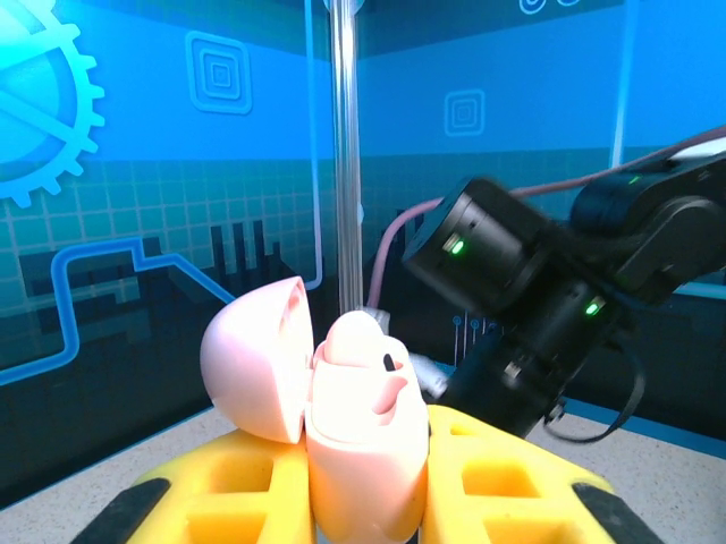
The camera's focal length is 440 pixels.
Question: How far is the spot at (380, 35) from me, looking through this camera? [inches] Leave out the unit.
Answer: 33.0

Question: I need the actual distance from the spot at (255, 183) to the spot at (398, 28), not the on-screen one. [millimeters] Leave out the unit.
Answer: 391

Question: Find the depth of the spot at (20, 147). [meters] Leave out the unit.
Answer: 0.513

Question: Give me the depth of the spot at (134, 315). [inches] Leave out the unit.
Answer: 25.2

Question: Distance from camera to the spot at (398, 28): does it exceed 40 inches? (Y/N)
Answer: N

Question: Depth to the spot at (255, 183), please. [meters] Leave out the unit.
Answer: 0.781

